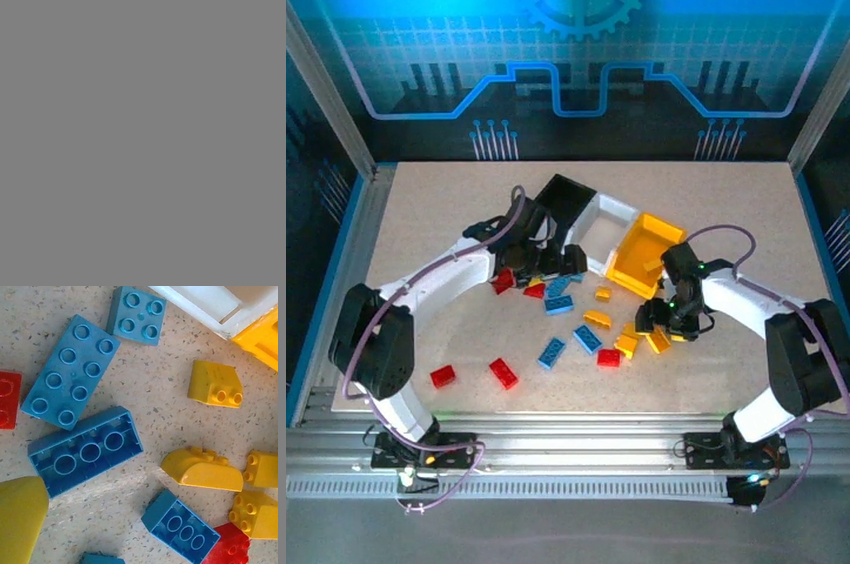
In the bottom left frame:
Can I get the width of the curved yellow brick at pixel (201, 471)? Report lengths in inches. 1.1
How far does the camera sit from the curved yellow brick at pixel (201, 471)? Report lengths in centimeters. 20.6
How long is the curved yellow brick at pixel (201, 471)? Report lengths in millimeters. 65
